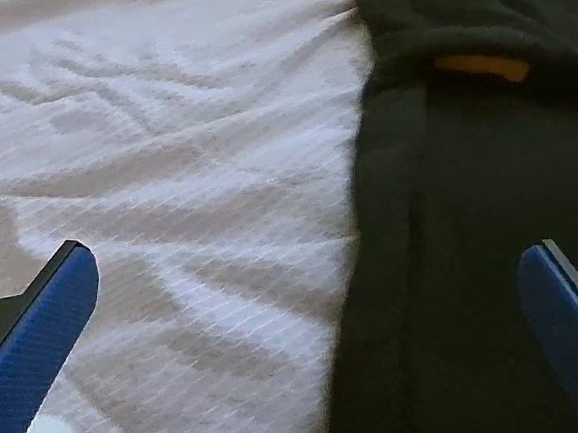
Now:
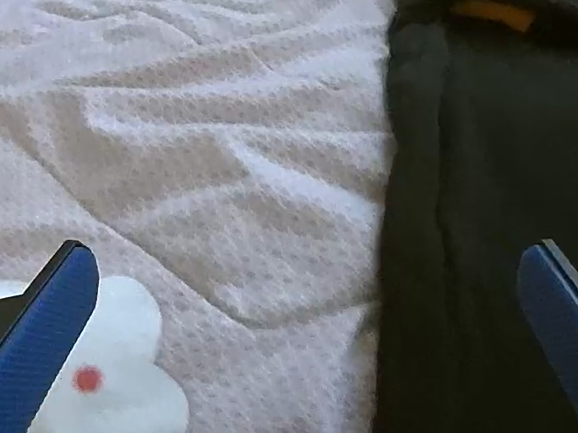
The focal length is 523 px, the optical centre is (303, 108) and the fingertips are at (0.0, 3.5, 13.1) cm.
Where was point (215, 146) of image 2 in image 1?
[147, 274]
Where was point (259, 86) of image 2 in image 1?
[205, 187]
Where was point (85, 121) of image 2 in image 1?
[18, 239]
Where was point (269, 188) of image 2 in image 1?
[204, 325]
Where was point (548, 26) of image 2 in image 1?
[544, 76]
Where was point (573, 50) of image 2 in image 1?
[572, 102]
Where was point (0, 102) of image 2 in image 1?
out of view
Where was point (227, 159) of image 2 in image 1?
[160, 290]
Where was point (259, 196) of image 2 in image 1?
[192, 334]
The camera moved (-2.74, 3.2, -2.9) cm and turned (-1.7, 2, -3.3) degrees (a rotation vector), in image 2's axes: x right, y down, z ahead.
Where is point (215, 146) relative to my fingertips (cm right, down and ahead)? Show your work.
In image 1: (147, 274)
Lens distortion: too large to triangulate
Depth by eye: about 18.7 cm
Right of the camera = (x - centre x) * depth / focal length = (215 - 303) * 18.7 / 523 = -3.1 cm
Down from the camera = (y - centre y) * depth / focal length = (146 - 108) * 18.7 / 523 = 1.4 cm
From the fingertips = (right, down, depth) - fingertips = (-3.1, 1.4, 18.7) - (0.0, 3.5, 13.1) = (-3.1, -2.1, 5.6) cm
Would closing now pinch that exact spot? no
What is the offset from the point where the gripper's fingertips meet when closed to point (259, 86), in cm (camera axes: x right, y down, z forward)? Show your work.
In image 1: (205, 187)
Lens distortion: small
Without the rotation = (205, 187) rotated by (1.7, -2, 3.3) degrees = (182, 165)
Disparity in y = 165 - 86 = 79 px
Pixels from centre = 165 - 108 = 57 px
Depth = (focal length * move down - pixels from centre * move ahead) / disparity = (523 * 3.2 - 57 * (-2.9)) / 79 = (1673.6 - (-165.3)) / 79 = 1838.9 / 79 = 23.3 cm
Right of the camera = (x - centre x) * depth / focal length = (259 - 303) * 23.3 / 523 = -2.0 cm
Down from the camera = (y - centre y) * depth / focal length = (86 - 108) * 23.3 / 523 = -1.0 cm
From the fingertips = (right, down, depth) - fingertips = (-2.0, -1.0, 23.3) - (0.0, 3.5, 13.1) = (-2.0, -4.5, 10.2) cm
Would closing now pinch that exact spot? no
